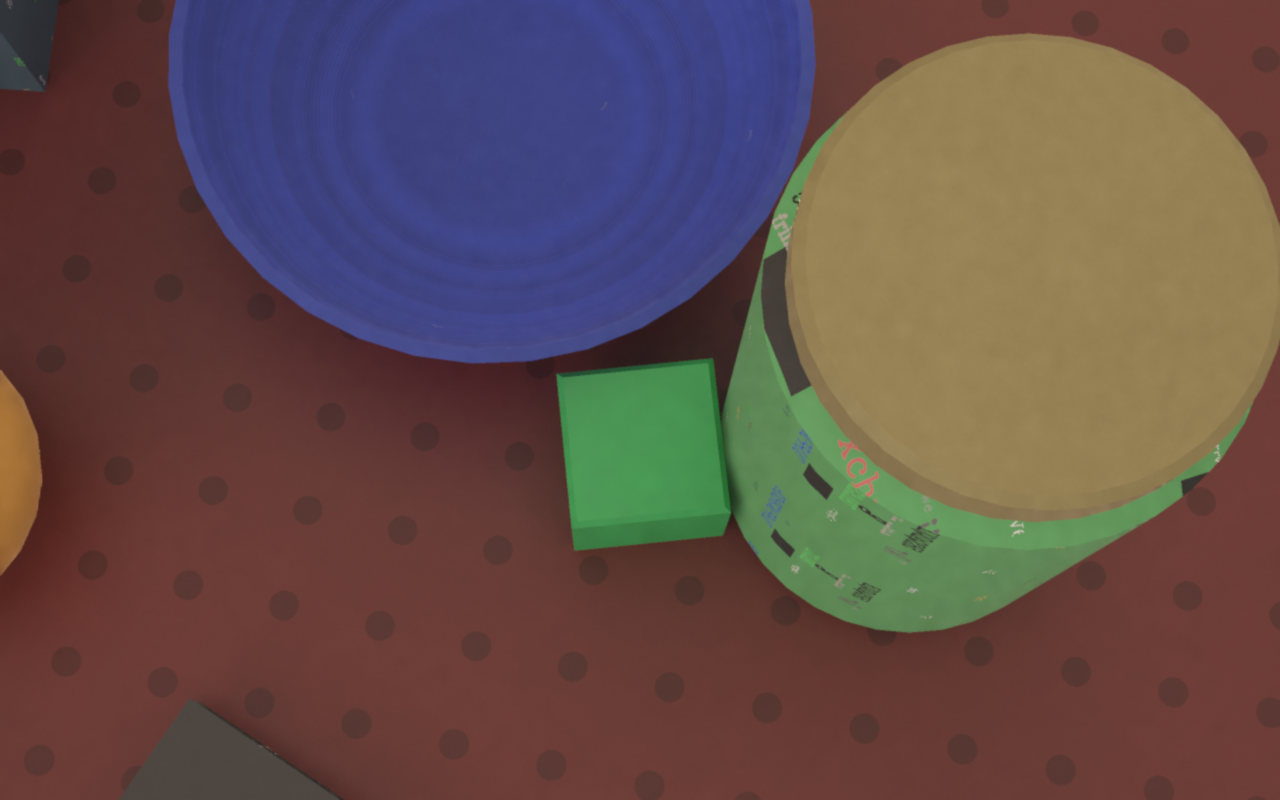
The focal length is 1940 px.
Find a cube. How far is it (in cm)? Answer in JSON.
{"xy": [643, 454], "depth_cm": 41.8}
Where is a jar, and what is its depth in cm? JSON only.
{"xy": [996, 329], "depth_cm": 30.2}
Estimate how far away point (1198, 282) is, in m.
0.304
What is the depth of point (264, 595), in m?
0.444
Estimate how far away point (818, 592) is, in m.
0.421
